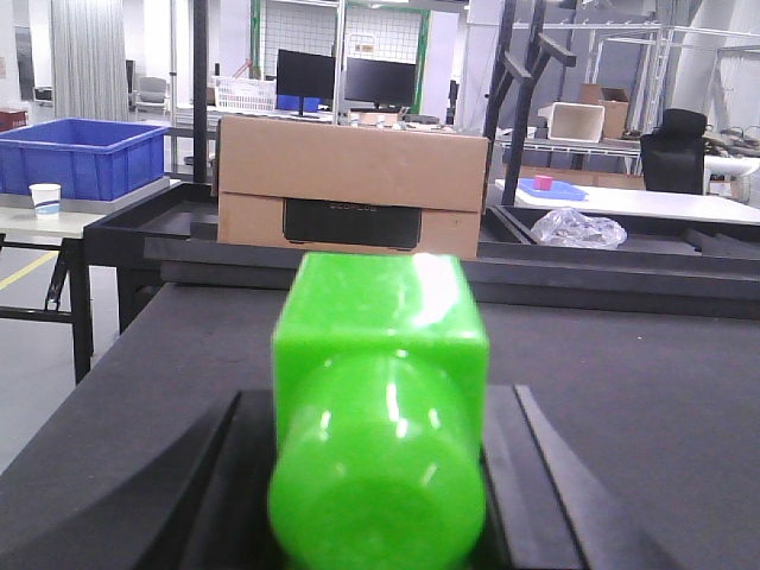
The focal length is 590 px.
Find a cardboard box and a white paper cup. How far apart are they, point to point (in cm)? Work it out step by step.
Cardboard box: at (302, 184), depth ≈ 99.3 cm
White paper cup: at (45, 195), depth ≈ 142.4 cm
Difference across the image ≈ 66.2 cm
Depth difference = 142.4 - 99.3 = 43.1 cm
Total distance = √(difference across the image² + depth difference²) = √(66.2² + 43.1²) = 79.0 cm
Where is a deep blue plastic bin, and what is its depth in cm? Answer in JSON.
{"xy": [99, 159], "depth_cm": 149.3}
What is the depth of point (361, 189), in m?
1.00
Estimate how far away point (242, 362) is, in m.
0.77
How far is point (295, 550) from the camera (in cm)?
7.8
